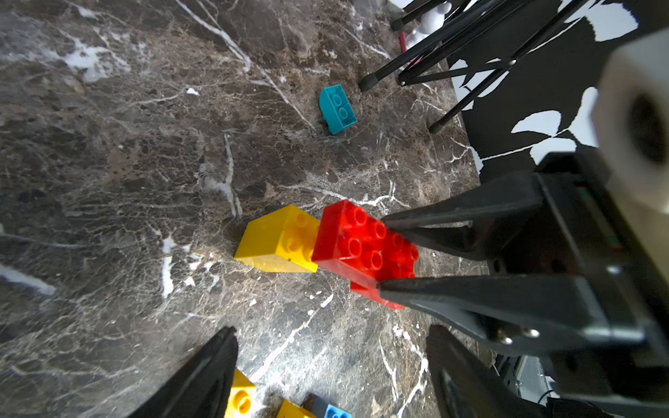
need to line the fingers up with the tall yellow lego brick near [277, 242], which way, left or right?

For the tall yellow lego brick near [277, 242], it's left.

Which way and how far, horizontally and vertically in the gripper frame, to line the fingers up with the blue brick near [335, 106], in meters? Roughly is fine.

The alignment correction needed for the blue brick near [335, 106] in the gripper frame is 0.01 m right and 0.06 m up.

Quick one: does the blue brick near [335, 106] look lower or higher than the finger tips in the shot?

The blue brick near [335, 106] is higher in the shot.

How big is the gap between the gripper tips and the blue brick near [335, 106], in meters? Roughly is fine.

About 0.25 m straight-line.

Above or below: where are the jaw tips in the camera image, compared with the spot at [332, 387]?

The jaw tips appear above the spot at [332, 387] in the camera image.

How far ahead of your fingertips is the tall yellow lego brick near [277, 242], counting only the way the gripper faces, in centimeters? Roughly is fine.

It's 5 cm.

